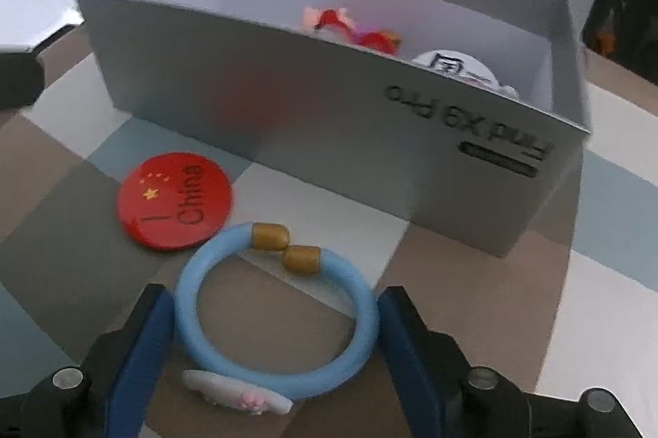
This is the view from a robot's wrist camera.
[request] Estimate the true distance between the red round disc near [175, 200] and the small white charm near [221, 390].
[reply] 71 mm
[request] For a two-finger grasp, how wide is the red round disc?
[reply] 42 mm
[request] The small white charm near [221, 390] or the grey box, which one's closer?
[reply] the small white charm
